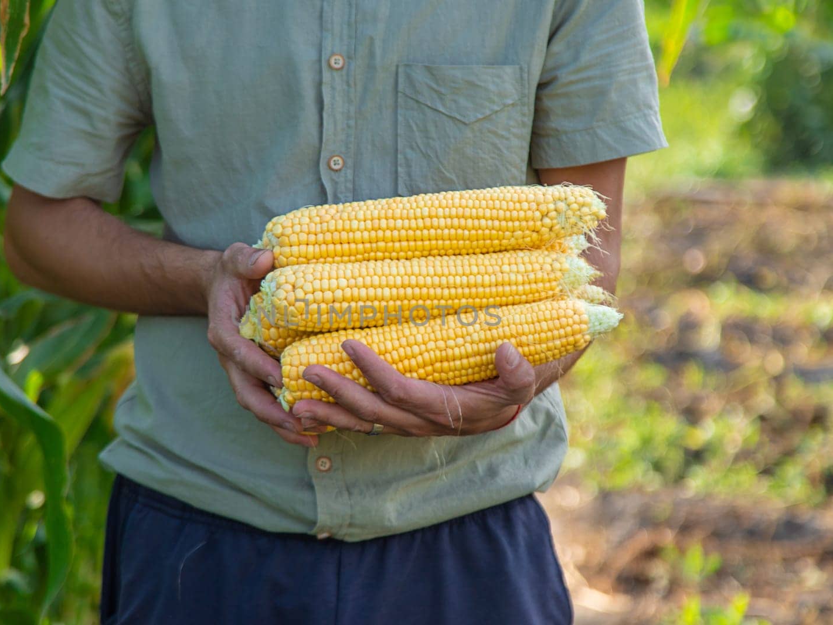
So how far is the navy blue shorts at pixel [326, 573] from the green corn leaf at pixel [51, 469]? Approximately 25.7 cm
How far is the navy blue shorts at pixel [326, 573] from where the picture was taken? Approximately 111.5 cm
